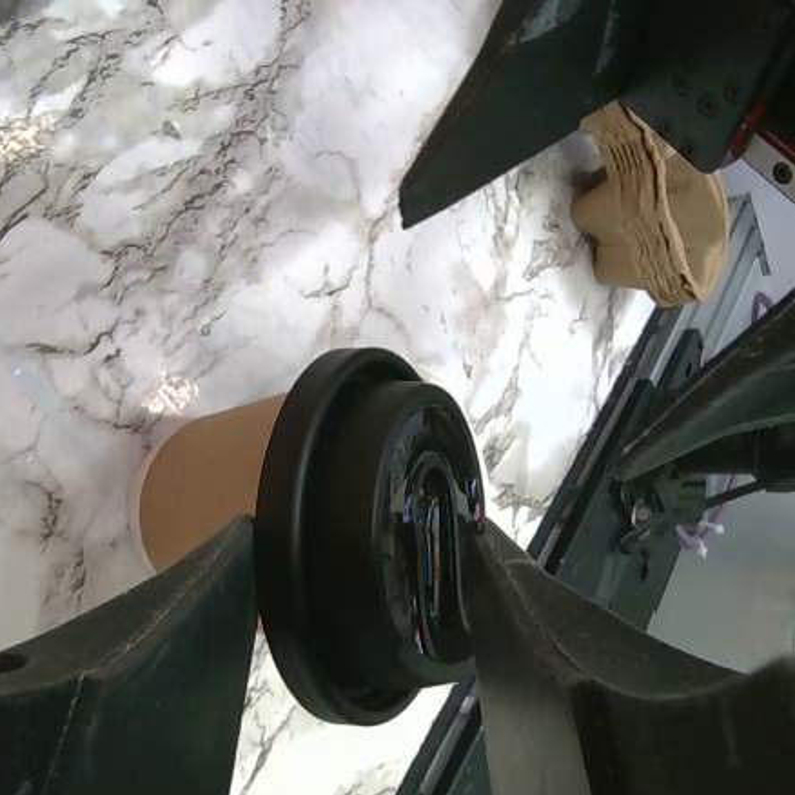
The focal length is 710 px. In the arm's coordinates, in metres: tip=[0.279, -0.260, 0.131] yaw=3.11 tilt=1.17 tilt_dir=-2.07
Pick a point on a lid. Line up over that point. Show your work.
Lid: pixel (353, 472)
Going straight down, the gripper lands at: (362, 533)
Offset right in the image ≈ -0.007 m
Offset up in the image ≈ 0.013 m
Image right, in the arm's axes = (cos(yaw), sin(yaw)) = (cos(3.11), sin(3.11)) = (-1.000, 0.032)
Image up, in the arm's axes = (-sin(yaw), cos(yaw)) = (-0.032, -1.000)
Move = offset right · image right + offset up · image up = -0.007 · (-1.000, 0.032) + 0.013 · (-0.032, -1.000) = (0.007, -0.013) m
Target = tip + move = (0.279, -0.260) + (0.007, -0.013) = (0.286, -0.273) m
Length of the move = √(0.007² + (-0.013)²) = 0.015 m
Lined up before moving (within 0.02 m)? 0.015 < 0.02, so yes
